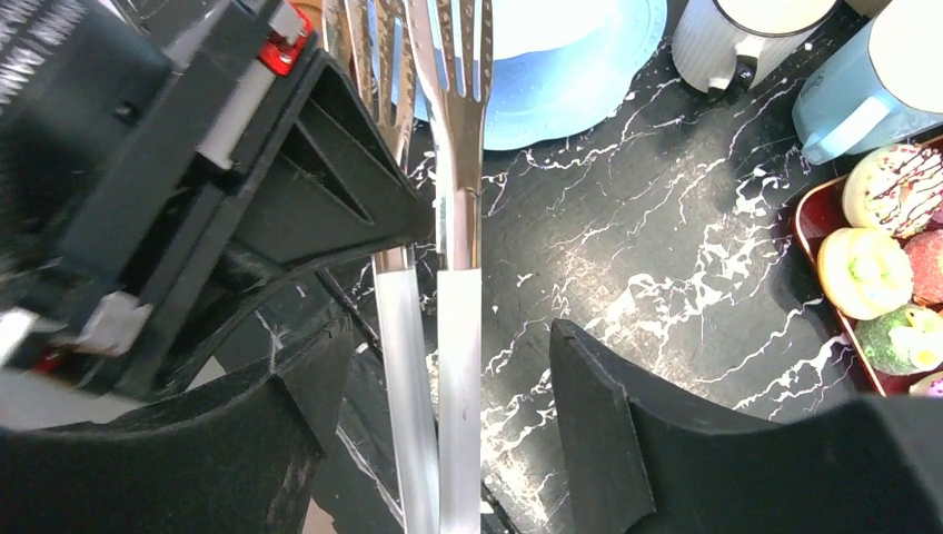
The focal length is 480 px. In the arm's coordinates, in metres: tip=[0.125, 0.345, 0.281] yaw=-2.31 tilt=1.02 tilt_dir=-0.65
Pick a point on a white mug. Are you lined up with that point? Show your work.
White mug: pixel (737, 36)
Spot straight below the gripper: (451, 329)
Offset right in the picture ≈ 0.169 m
Offset up in the picture ≈ 0.201 m
Picture right, in the arm's axes = (cos(yaw), sin(yaw)) = (cos(-2.31), sin(-2.31)) = (-0.674, -0.739)
Picture up, in the arm's axes = (-sin(yaw), cos(yaw)) = (0.739, -0.674)
Move = offset right * picture right + offset up * picture up = 0.169 * (-0.674, -0.739) + 0.201 * (0.739, -0.674) = (0.035, -0.260) m
New position = tip + move = (0.125, 0.345) + (0.035, -0.260) = (0.160, 0.085) m
Length of the move = sqrt(0.035^2 + (-0.260)^2) = 0.262 m
Lined up (within 0.02 m)? 0.262 >= 0.02, so no
